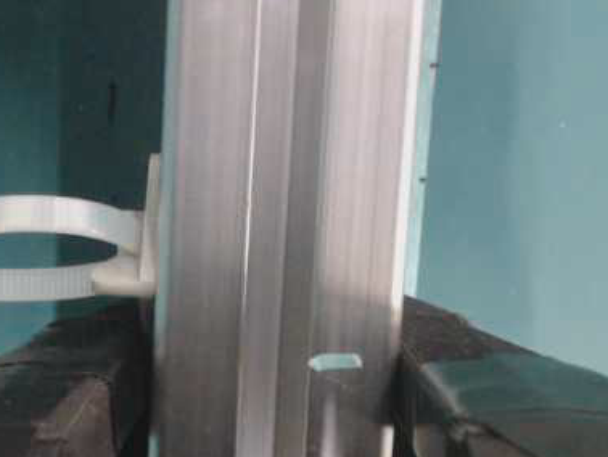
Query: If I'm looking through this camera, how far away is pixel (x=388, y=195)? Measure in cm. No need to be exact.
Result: Approximately 11 centimeters
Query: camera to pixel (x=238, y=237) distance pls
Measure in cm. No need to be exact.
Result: Approximately 11 centimeters
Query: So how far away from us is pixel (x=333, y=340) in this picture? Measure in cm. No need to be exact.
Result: Approximately 11 centimeters
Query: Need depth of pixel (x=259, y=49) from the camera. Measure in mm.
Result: Approximately 109 millimeters
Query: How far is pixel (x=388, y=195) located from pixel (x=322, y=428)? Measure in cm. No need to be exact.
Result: Approximately 3 centimeters
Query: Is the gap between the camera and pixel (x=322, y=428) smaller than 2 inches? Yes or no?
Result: No
